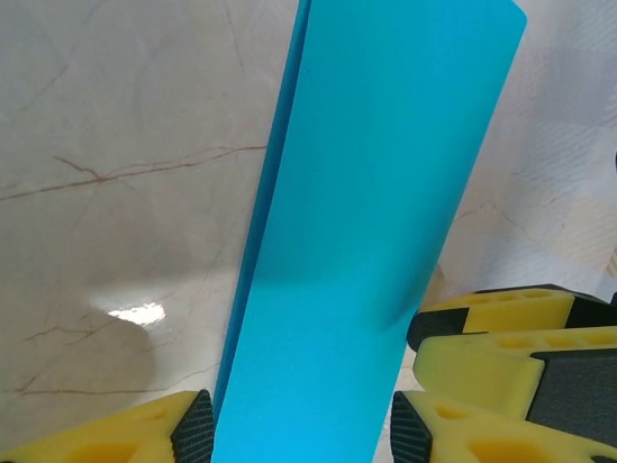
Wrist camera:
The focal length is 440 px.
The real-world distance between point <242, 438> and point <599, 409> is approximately 0.097 meters.
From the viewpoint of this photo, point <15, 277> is 0.068 meters away.
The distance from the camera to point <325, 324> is 0.132 meters.
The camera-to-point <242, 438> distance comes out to 0.122 meters.
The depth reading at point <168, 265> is 0.088 meters.
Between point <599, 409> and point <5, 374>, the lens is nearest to point <5, 374>.
